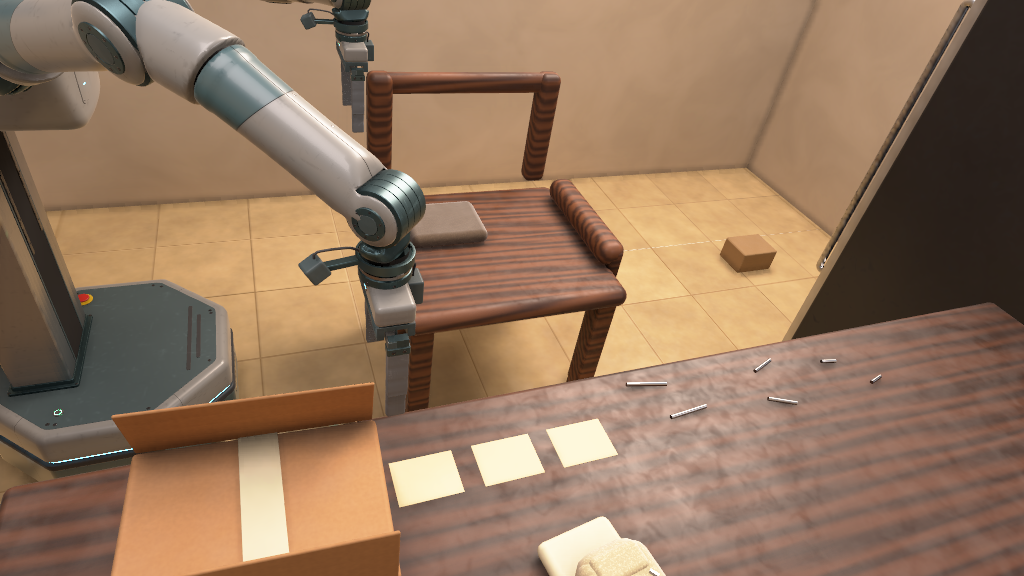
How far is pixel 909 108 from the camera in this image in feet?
5.818

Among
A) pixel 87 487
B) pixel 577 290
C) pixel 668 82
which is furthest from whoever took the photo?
pixel 668 82

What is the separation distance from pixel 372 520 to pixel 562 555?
0.259 metres

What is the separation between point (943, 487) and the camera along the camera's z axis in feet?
3.180

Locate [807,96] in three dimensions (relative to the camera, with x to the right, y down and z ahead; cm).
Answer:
(148.3, -96.1, 312.0)

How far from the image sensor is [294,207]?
8.680 ft

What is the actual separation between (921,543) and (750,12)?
2681mm

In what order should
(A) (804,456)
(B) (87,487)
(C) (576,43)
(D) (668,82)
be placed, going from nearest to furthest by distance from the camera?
(B) (87,487) → (A) (804,456) → (C) (576,43) → (D) (668,82)

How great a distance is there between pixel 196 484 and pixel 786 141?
3318mm

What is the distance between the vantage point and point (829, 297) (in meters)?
1.982

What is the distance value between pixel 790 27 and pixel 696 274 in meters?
1.405

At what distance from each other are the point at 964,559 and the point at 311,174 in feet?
3.310

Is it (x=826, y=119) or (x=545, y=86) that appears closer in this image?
(x=545, y=86)

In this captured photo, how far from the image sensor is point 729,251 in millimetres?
2745

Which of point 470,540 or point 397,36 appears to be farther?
point 397,36

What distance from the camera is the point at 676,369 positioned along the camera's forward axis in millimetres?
1093

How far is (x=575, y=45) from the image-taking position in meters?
2.721

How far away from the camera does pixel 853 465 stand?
979 mm

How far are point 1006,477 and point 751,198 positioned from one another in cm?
245.8

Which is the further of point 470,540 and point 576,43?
point 576,43

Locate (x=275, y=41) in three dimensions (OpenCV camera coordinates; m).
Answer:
(-0.873, -0.910, 2.295)

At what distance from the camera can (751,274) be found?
272.9cm

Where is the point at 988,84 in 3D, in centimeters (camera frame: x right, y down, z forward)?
(113.5, -48.5, 148.1)
